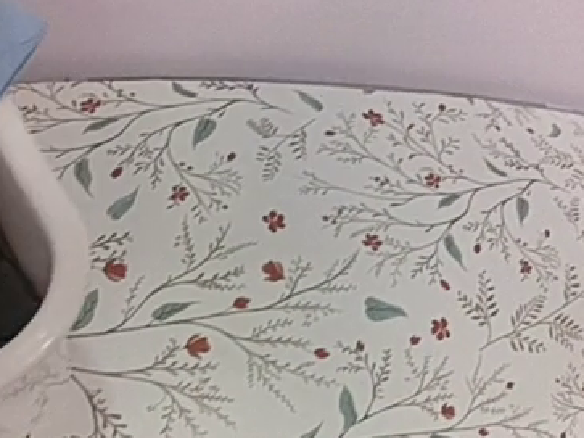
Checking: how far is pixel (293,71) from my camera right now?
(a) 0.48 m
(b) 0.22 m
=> (a) 0.48 m
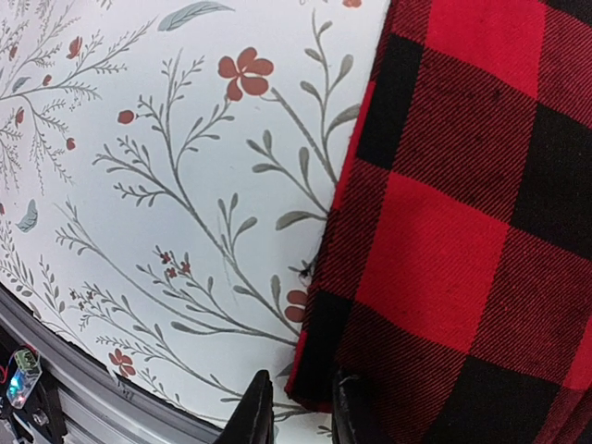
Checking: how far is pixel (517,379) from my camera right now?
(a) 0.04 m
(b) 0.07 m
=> (b) 0.07 m
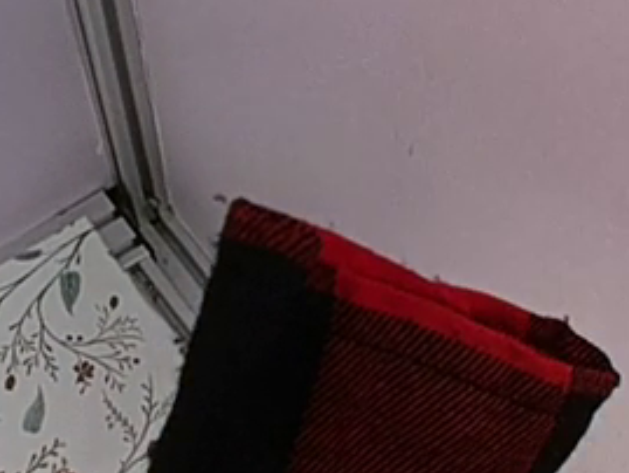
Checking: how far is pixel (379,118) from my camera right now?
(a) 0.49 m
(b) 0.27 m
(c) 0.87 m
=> (b) 0.27 m
